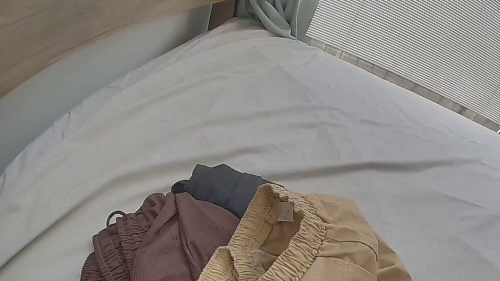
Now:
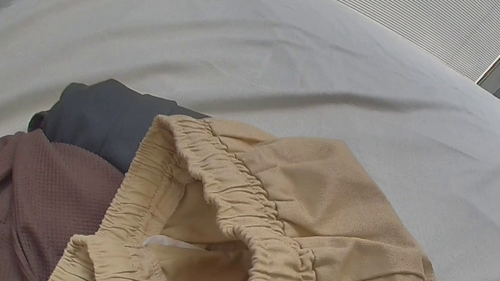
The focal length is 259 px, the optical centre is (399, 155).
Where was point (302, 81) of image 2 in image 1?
[338, 154]
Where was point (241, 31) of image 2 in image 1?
[294, 116]
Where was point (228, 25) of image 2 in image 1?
[284, 112]
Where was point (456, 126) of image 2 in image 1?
[465, 178]
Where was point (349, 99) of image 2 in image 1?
[372, 165]
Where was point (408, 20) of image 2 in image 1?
[432, 81]
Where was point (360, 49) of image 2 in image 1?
[385, 119]
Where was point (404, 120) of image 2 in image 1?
[416, 178]
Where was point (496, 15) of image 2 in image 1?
out of view
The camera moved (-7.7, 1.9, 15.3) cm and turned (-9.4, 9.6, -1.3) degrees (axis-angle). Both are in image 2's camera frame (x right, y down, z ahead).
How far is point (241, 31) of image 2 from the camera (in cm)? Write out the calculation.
Match in image 1: (294, 116)
Lens distortion: too large to triangulate
Depth ~ 37.4 cm
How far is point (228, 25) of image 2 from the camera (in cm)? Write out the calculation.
Match in image 1: (284, 112)
Lens distortion: too large to triangulate
Depth ~ 36.3 cm
